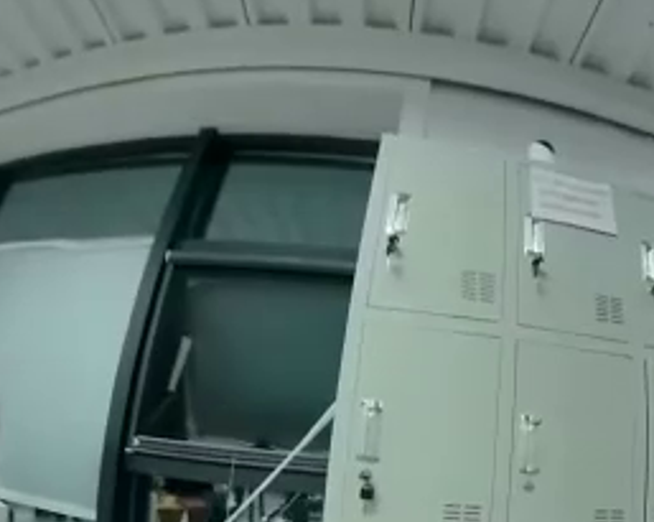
How far is the surface at (151, 357) from where the picture was taken (feet)? Round it. -> In this image, the depth of the surface at (151, 357) is roughly 5 ft.
How far is the surface at (184, 103) from where the picture was taken (feet)? Round it. -> In this image, the depth of the surface at (184, 103) is roughly 6 ft.
How far is the surface at (128, 462) from where the picture was taken (feet)? Round it. -> In this image, the depth of the surface at (128, 462) is roughly 4 ft.
